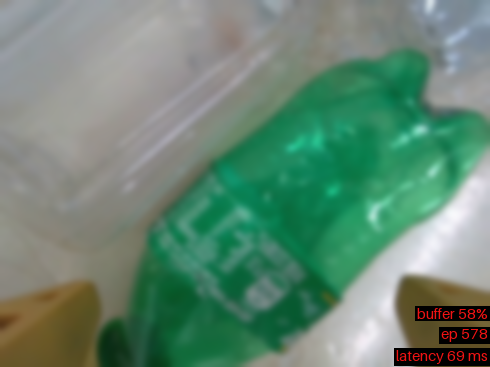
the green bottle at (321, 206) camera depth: 3.6 inches
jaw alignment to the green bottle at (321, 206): Right: 0.9 inches, up: 1.0 inches
